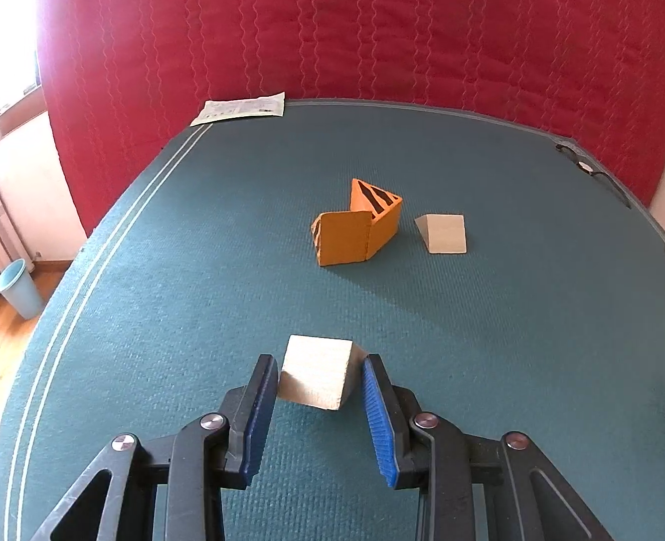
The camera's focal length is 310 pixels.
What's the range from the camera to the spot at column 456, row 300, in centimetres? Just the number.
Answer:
17.7
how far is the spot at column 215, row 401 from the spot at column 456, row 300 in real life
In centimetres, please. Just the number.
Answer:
14.6
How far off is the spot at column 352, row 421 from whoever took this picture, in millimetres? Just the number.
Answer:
126
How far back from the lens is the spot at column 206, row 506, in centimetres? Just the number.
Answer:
4.5
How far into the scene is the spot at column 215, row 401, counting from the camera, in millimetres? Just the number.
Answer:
130
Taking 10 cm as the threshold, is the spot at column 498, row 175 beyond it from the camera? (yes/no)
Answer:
Yes.
